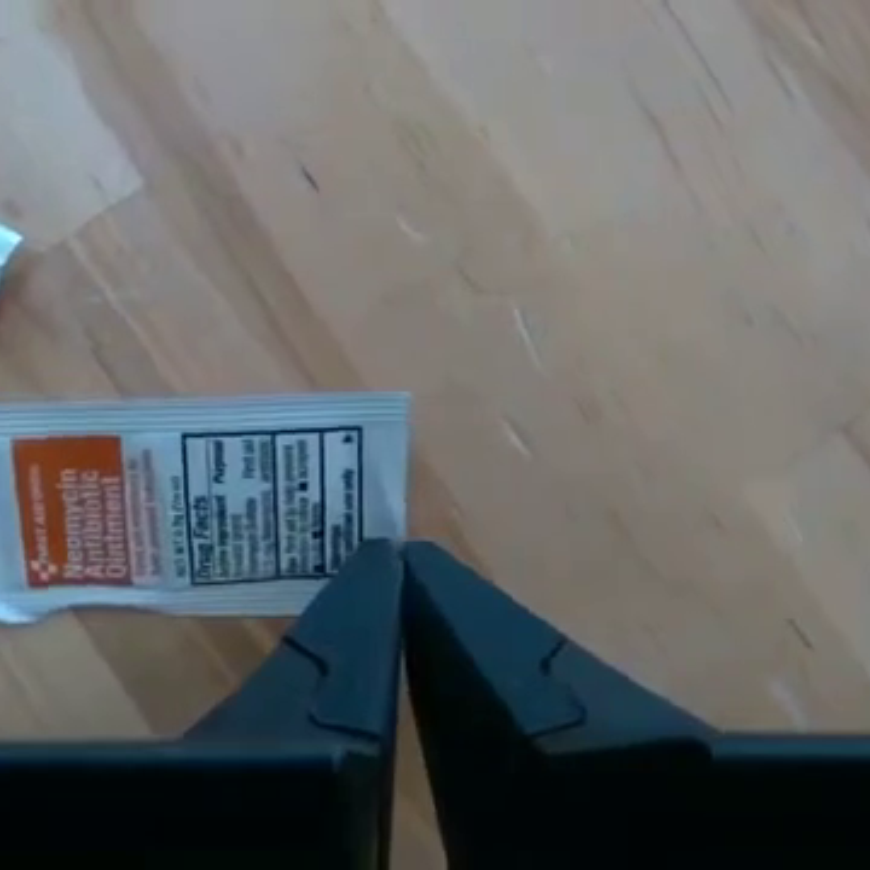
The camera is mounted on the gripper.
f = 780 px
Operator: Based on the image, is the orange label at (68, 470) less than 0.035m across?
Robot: Yep.
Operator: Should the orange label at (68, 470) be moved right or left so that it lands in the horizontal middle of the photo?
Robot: Right.
